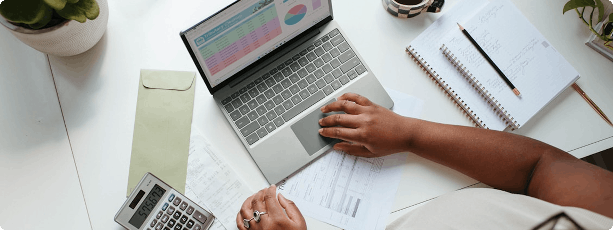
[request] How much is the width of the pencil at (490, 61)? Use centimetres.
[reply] 0.8
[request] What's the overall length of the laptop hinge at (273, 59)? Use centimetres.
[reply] 20.9
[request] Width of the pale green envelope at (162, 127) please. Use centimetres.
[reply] 10.9
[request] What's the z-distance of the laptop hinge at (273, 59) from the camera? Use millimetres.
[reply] 978
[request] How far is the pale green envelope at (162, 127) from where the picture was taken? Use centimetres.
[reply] 95.0
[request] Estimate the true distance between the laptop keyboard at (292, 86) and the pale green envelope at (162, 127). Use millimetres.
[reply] 262
